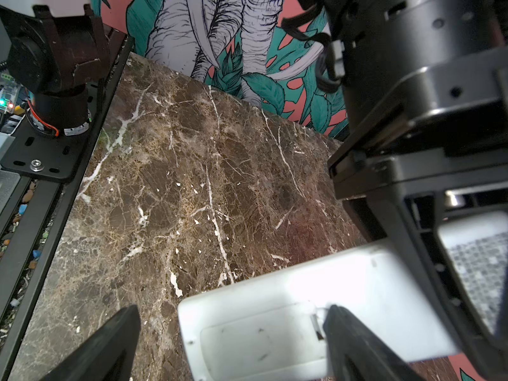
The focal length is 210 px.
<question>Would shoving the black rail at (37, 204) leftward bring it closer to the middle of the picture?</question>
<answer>No</answer>
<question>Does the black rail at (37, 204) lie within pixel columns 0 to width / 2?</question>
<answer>Yes</answer>
